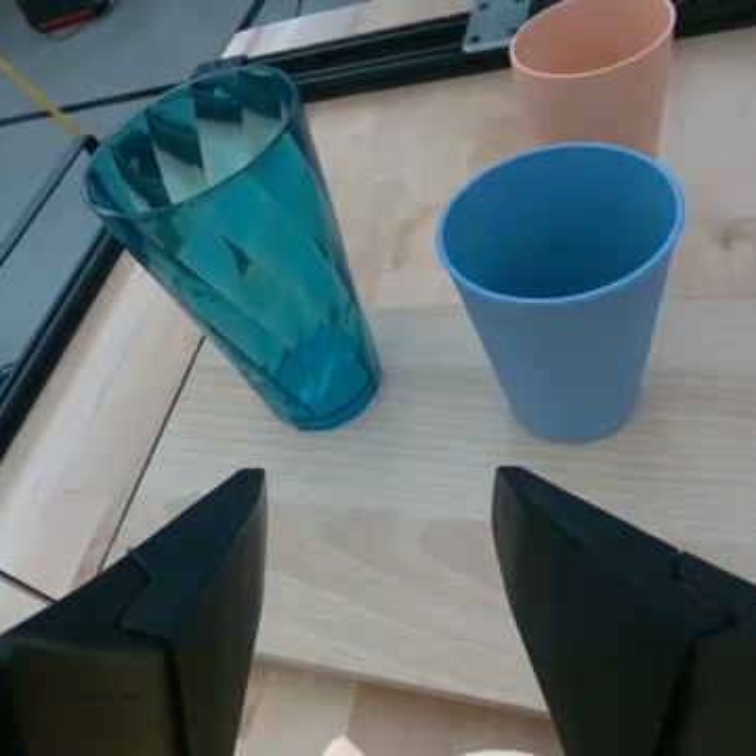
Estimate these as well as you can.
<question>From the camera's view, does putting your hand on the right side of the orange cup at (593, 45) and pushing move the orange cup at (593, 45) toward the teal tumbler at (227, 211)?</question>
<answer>Yes.</answer>
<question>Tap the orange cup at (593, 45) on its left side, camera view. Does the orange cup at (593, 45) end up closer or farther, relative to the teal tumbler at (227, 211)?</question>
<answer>Farther.</answer>
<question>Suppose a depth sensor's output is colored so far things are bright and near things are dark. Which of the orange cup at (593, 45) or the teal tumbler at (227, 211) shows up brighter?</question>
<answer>The orange cup.</answer>
